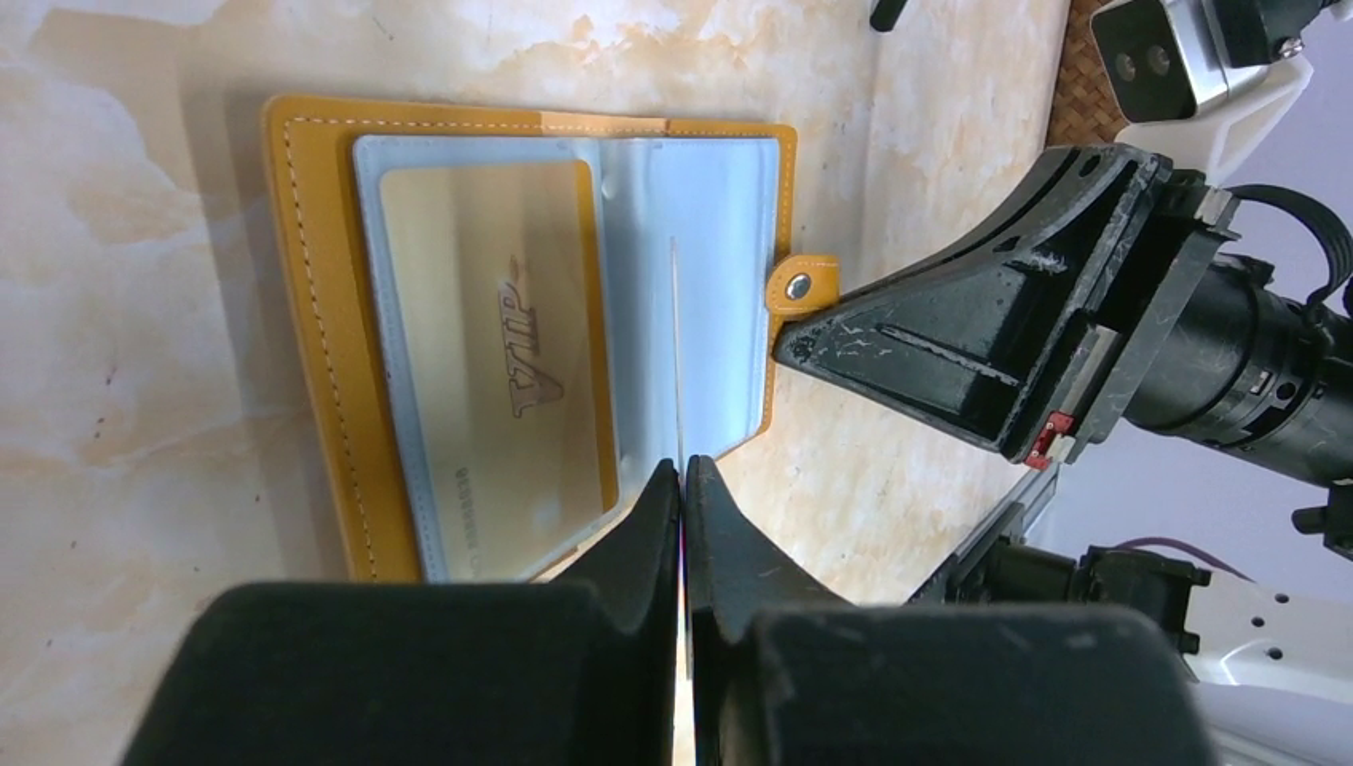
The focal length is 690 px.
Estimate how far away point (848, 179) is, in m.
0.272
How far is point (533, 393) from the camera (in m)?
0.155
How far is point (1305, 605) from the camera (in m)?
0.424
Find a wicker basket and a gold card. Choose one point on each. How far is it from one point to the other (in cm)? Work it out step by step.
Wicker basket: at (1087, 120), depth ≈ 49.6 cm
Gold card: at (490, 224), depth ≈ 13.9 cm
Gap across the image ≈ 36.6 cm
Depth gap = 49.6 - 13.9 = 35.7 cm
Distance = √(gap across the image² + depth gap²) = √(36.6² + 35.7²) = 51.1 cm
